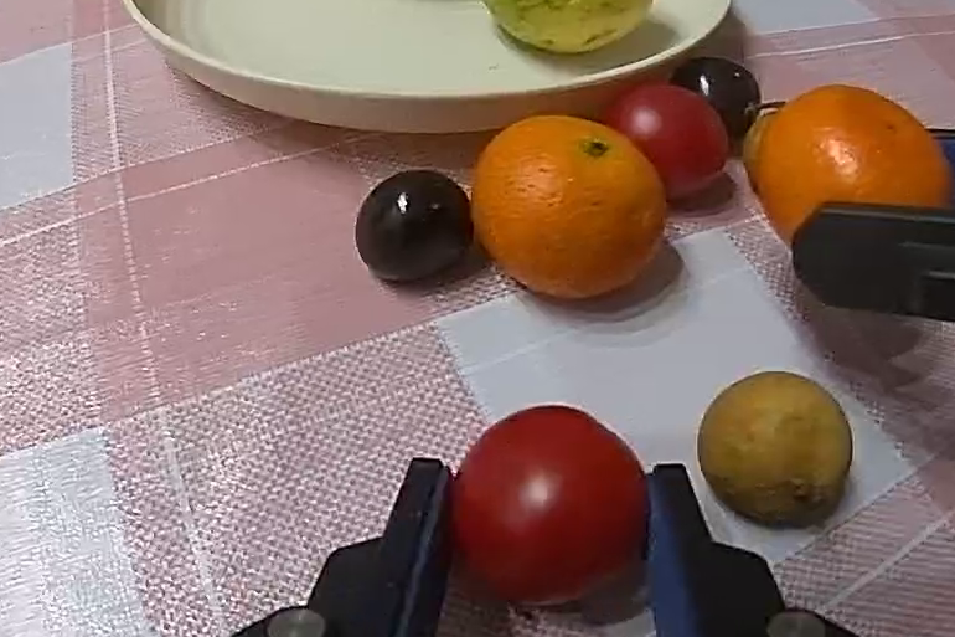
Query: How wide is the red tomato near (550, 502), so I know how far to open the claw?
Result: 3.0 cm.
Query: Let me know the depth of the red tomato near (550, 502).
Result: 11.0 cm.
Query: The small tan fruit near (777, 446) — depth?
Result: 12.7 cm.
